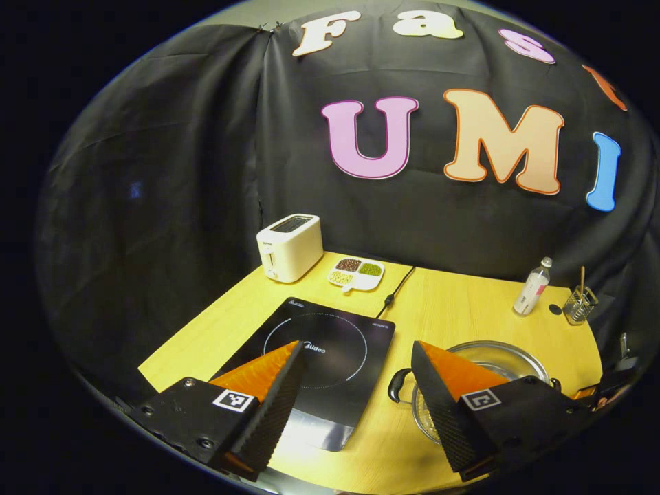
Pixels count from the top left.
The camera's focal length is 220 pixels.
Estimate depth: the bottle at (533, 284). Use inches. 14.0 inches
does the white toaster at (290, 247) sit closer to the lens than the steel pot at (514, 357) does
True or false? False
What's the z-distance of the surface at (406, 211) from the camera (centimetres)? 60.5 centimetres
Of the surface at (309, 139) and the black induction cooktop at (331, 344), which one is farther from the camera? The surface at (309, 139)
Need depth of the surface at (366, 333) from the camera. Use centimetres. 39.0 centimetres
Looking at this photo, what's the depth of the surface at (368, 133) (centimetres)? 55.1 centimetres
